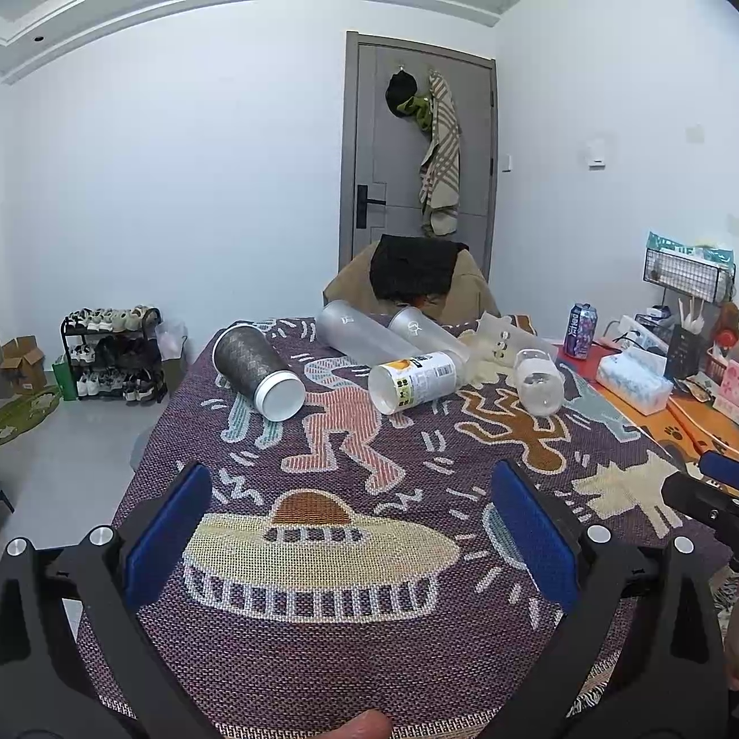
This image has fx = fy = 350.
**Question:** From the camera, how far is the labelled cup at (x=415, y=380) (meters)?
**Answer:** Roughly 0.421 metres.

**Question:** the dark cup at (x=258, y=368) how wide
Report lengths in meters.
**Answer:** Roughly 0.075 metres.

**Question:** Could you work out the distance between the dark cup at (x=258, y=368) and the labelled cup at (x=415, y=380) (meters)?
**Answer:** Roughly 0.190 metres.

